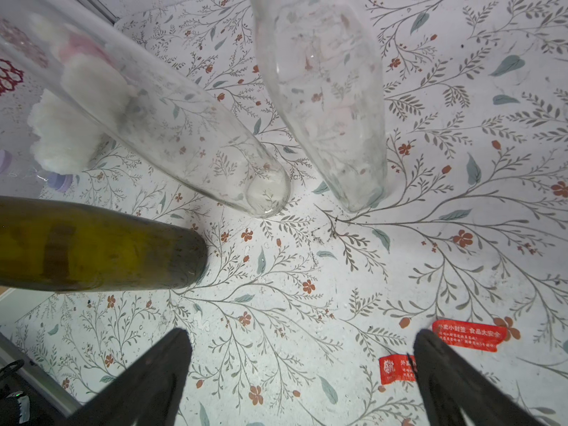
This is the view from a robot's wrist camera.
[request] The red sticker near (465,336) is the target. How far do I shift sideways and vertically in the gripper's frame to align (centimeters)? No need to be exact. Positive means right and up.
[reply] (15, -10)
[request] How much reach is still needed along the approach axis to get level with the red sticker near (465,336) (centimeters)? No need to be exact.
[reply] 8
